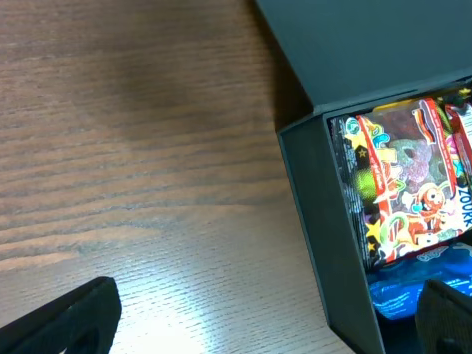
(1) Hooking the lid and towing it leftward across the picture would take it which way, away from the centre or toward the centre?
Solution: toward the centre
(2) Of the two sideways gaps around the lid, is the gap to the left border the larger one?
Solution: yes
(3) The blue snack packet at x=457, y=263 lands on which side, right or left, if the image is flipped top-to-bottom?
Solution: right
